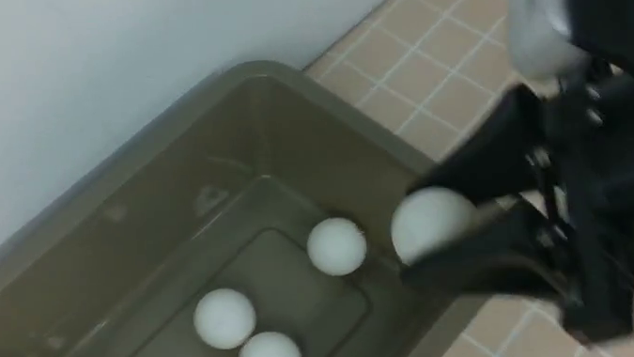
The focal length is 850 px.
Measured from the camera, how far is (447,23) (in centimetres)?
74.8

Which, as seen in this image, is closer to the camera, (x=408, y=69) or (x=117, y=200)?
(x=117, y=200)

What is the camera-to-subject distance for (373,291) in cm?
58.9

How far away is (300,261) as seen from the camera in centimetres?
60.0

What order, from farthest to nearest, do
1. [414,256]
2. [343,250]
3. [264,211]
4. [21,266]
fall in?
[264,211] → [343,250] → [21,266] → [414,256]

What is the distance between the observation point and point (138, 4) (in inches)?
18.94

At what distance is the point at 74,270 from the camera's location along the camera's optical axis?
1.695 ft

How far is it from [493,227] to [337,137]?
9.63 inches

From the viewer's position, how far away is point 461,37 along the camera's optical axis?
2.421ft

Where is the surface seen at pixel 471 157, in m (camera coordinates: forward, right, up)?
(0.368, 0.066, 0.009)

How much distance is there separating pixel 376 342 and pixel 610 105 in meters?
0.300

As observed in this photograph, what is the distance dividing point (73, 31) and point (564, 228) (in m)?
0.275

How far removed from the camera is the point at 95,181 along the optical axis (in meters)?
0.521

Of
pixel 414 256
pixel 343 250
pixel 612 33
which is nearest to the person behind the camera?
pixel 612 33

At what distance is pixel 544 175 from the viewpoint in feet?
1.149

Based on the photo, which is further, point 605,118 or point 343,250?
point 343,250

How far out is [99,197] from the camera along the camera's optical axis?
0.512m

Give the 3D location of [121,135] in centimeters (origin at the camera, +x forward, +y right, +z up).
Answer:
(54.4, -12.6, 2.8)

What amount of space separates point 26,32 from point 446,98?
371mm

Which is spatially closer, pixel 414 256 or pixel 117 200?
pixel 414 256

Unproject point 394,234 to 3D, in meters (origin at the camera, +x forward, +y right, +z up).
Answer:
(0.385, 0.035, -0.025)

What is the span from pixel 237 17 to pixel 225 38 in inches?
0.63

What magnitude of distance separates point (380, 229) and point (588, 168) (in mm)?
287
